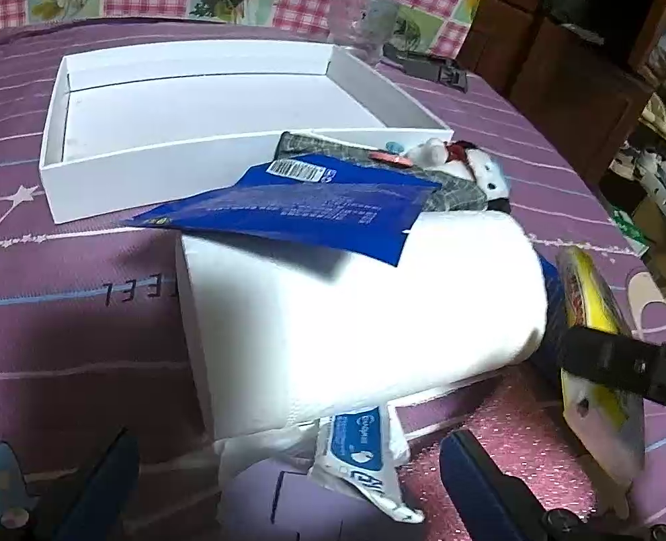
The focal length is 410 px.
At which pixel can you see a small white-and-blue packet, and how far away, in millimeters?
(365, 467), 115 millimeters

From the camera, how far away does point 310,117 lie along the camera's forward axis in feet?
1.06

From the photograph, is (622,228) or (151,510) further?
(622,228)

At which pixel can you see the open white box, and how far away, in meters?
(117, 191), 0.194 meters

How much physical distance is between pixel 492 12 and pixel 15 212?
2.265 feet

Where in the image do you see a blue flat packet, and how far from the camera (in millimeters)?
(292, 205), 126 millimeters

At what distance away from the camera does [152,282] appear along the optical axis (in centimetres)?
17.6

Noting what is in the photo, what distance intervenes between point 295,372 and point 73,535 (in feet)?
0.24

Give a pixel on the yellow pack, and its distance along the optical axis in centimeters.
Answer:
(603, 415), 12.0 centimeters

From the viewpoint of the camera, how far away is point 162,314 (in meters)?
0.17

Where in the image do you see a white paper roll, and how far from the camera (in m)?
(345, 326), 0.119 m

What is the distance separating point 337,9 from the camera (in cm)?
41.0

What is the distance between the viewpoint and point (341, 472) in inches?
4.30

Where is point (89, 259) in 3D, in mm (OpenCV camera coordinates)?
(-119, -8, 178)

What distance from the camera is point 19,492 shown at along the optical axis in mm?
98

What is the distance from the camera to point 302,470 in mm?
111

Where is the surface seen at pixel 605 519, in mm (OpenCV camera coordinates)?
(145, 118, 146)

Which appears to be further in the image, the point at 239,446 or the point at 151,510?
the point at 239,446

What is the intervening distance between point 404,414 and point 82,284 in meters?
0.16

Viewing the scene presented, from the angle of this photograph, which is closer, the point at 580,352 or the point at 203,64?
the point at 580,352

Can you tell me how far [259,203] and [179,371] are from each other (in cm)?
7.5

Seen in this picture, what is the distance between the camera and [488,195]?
0.27 meters
